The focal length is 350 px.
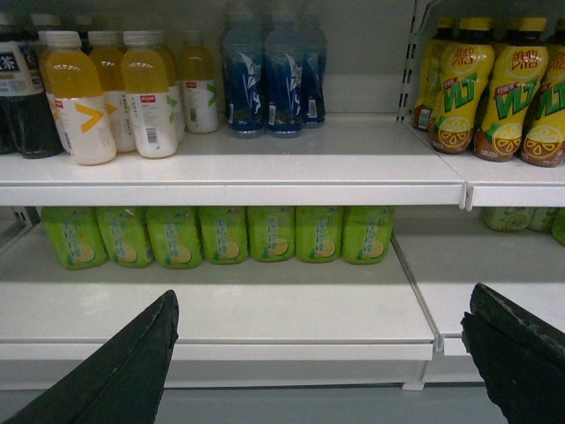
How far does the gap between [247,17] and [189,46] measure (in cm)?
12.2

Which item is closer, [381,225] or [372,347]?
[372,347]

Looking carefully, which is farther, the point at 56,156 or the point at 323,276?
the point at 323,276

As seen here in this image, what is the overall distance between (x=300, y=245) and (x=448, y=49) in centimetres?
43.8

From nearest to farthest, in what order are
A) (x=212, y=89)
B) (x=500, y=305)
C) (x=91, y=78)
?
(x=500, y=305) → (x=91, y=78) → (x=212, y=89)

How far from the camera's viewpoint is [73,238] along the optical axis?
27.53 inches

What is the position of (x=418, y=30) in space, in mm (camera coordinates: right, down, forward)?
(261, -378, 702)

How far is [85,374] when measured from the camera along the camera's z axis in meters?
0.068

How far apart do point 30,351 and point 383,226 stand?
0.671m

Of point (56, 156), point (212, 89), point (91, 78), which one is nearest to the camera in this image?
point (91, 78)

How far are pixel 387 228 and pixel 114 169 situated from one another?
20.15 inches

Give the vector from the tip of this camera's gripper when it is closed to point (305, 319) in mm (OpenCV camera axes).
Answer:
(22, 156, 530)

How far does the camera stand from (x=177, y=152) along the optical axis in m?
0.603

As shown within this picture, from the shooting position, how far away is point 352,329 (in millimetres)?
612

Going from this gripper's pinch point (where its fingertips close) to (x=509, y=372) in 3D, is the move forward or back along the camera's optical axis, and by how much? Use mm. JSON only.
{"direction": "back", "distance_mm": 20}

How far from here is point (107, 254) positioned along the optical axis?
75.5cm

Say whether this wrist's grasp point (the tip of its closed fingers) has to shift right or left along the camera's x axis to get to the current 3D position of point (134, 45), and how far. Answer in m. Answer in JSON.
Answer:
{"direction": "left", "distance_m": 0.228}

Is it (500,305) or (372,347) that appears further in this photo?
(372,347)

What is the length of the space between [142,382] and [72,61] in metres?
0.549

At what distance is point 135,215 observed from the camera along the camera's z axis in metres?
0.683

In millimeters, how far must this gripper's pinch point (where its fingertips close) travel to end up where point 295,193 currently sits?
403

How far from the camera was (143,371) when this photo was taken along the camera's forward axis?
0.078 metres

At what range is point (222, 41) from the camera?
637 mm

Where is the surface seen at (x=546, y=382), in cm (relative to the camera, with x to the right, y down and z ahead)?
(5.3, 3.4, 7.2)

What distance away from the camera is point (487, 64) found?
0.529m

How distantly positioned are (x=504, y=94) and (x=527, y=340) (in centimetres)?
57.2

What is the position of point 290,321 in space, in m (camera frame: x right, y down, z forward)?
(0.003, 0.182, 0.625)
